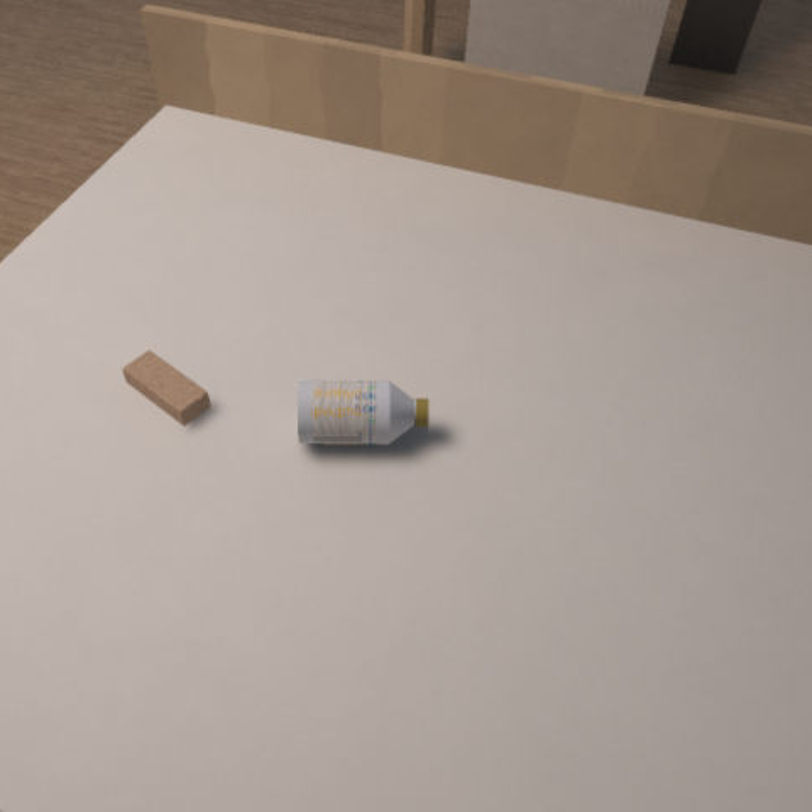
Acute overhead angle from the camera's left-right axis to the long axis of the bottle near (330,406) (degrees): 2 degrees
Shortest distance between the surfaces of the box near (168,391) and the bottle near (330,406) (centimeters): 10.2 cm
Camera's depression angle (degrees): 49 degrees
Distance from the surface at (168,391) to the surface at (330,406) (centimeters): 18.9 cm
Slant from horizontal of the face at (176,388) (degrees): 0 degrees
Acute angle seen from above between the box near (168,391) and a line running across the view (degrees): 39 degrees
